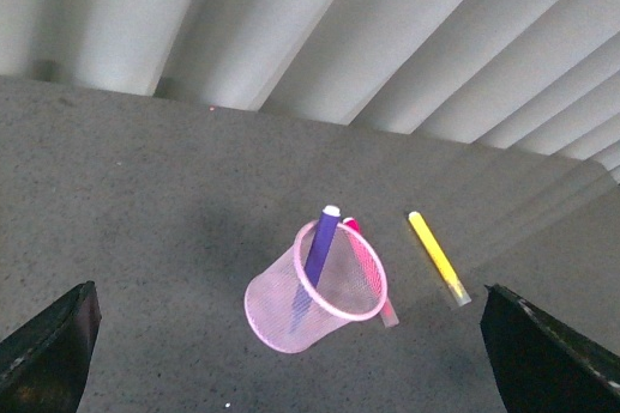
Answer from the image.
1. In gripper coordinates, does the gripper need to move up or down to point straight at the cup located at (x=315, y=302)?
down
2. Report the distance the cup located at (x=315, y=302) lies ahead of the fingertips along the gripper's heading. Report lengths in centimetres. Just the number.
19.0
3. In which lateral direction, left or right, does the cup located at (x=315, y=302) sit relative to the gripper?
right
